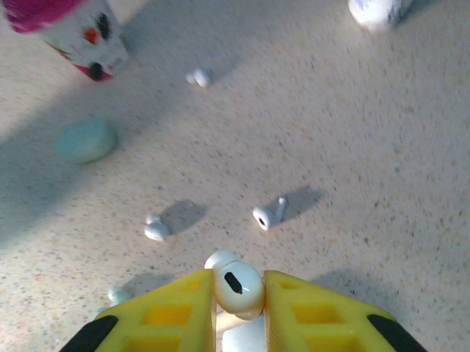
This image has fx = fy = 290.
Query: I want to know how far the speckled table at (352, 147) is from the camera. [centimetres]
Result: 25.8 centimetres
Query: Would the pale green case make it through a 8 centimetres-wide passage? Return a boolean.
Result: True
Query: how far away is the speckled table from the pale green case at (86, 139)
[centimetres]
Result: 25.9 centimetres
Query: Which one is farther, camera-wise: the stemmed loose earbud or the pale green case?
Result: The pale green case
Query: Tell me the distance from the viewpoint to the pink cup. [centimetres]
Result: 27.6 centimetres
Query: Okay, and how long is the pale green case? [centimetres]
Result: 6.2 centimetres
